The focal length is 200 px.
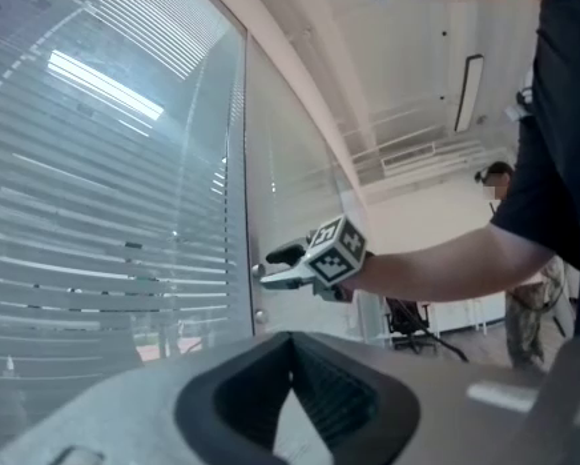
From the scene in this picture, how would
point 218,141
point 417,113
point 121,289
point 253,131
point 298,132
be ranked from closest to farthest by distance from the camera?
point 121,289, point 218,141, point 253,131, point 298,132, point 417,113

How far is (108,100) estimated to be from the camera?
22.0 centimetres

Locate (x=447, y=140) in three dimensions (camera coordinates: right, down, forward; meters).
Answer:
(2.515, -1.446, 2.609)

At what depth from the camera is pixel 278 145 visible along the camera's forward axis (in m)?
0.748

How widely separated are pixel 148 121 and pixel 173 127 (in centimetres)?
5.8

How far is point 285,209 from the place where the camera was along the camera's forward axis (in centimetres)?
66.8

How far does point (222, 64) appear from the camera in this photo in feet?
1.773

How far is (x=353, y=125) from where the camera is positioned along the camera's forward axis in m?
2.569

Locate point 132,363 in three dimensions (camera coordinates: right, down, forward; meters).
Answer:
(-0.204, 0.173, 0.191)

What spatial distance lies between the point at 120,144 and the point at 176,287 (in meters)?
0.246

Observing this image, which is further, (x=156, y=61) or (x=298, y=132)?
(x=298, y=132)

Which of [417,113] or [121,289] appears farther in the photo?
[417,113]

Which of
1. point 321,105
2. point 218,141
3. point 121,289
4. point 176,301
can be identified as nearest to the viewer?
point 121,289

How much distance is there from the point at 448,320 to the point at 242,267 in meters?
3.317

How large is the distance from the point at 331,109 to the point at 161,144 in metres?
2.574

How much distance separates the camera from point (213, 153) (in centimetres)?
43.1

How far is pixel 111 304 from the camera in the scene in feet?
0.629

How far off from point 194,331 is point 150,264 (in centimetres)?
13.1

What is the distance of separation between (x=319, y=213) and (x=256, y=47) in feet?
3.079

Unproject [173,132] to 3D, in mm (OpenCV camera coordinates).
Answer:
(-229, -201, 339)

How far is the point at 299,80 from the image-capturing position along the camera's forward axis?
137.1 centimetres

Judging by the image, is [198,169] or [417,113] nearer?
[198,169]

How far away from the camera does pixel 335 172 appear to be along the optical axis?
5.276 feet
